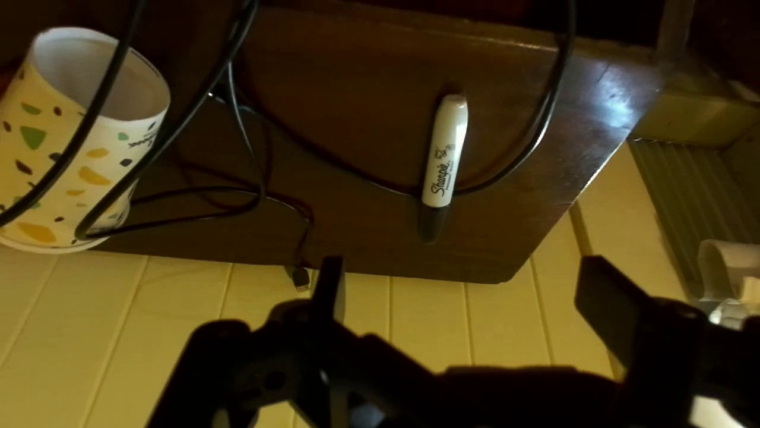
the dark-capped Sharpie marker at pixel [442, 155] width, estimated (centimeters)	2.2
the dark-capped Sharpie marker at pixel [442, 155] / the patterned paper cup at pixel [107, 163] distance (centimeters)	19.1
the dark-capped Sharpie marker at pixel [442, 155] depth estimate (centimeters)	28.4
